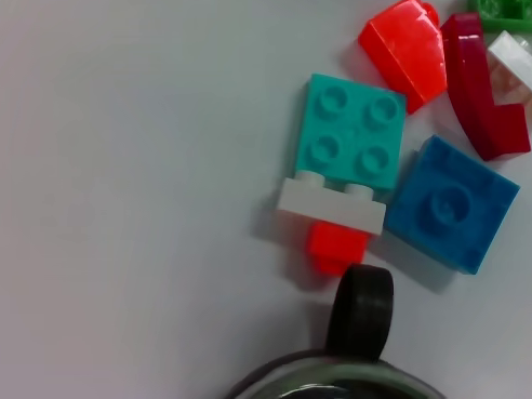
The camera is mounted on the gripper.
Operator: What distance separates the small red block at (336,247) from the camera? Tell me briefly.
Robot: Approximately 193 millimeters.
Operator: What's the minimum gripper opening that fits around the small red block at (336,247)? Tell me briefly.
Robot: Around 17 millimeters, I'd say.
